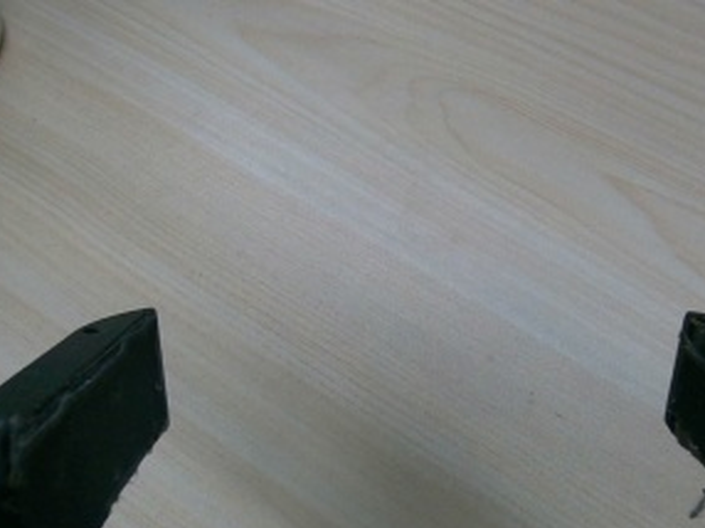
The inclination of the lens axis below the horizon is 66 degrees.
